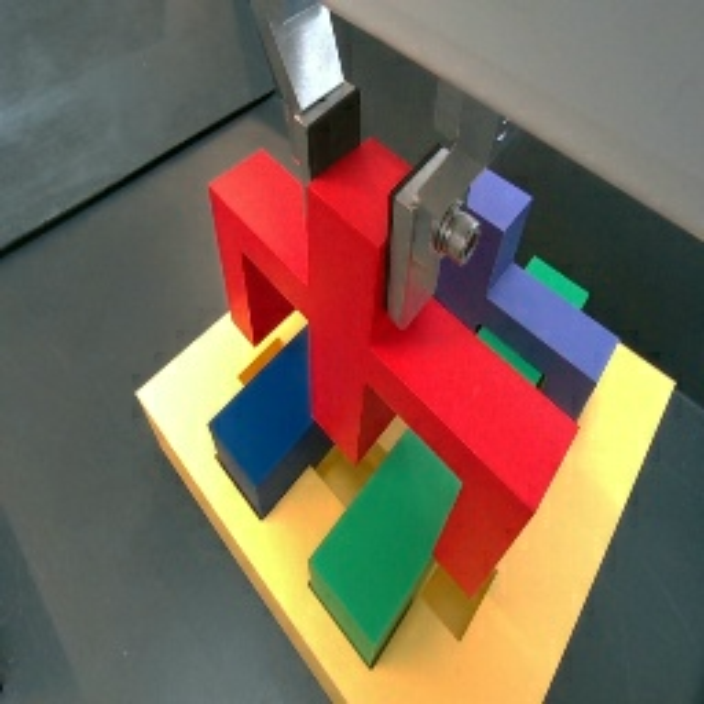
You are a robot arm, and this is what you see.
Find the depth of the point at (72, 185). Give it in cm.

40.2 centimeters

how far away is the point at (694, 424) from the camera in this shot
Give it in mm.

310 millimeters

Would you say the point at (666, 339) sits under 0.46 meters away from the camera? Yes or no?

Yes

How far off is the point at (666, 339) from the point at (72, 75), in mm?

544 millimeters

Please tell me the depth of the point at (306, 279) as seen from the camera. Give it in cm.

16.0 centimeters

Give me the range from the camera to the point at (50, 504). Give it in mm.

272 millimeters

